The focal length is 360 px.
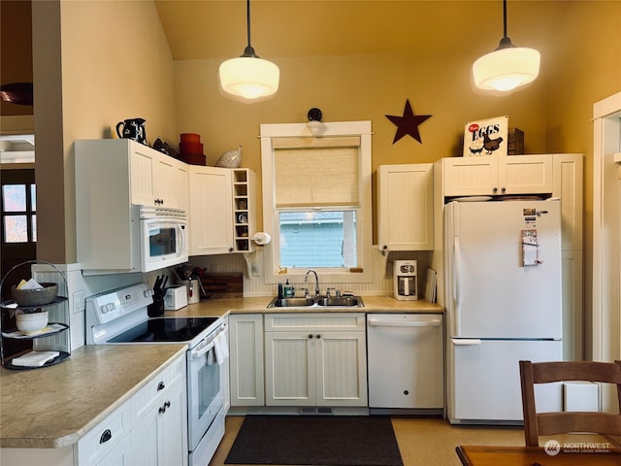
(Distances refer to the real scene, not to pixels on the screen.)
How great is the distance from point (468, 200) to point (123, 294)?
258cm

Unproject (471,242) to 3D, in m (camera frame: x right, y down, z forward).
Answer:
(1.19, 0.07, 2.68)

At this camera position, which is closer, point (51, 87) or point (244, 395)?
point (51, 87)

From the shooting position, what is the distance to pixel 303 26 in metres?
3.27

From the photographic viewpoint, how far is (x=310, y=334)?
2.95m

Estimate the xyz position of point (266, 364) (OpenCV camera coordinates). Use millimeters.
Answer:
(-364, 1084, 2973)

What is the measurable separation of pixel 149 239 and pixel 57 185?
56cm

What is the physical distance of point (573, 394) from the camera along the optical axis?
2.65m

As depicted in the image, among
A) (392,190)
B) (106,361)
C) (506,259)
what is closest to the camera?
(106,361)

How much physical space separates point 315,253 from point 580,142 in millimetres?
2409

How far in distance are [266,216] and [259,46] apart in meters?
1.60

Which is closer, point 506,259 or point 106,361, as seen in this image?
point 106,361

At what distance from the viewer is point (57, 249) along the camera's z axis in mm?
2012

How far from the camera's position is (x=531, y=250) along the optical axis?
8.63ft

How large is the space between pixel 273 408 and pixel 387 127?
107 inches

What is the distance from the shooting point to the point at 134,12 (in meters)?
2.82

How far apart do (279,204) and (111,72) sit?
1727mm

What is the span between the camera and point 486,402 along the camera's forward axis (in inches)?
107

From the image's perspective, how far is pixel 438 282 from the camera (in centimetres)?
302

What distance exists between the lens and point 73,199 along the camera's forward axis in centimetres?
207

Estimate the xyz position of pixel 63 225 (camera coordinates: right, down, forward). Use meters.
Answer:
(-1.39, -0.04, 2.02)

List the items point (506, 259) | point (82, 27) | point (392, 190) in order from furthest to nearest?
point (392, 190) > point (506, 259) > point (82, 27)

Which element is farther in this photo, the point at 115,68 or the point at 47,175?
the point at 115,68
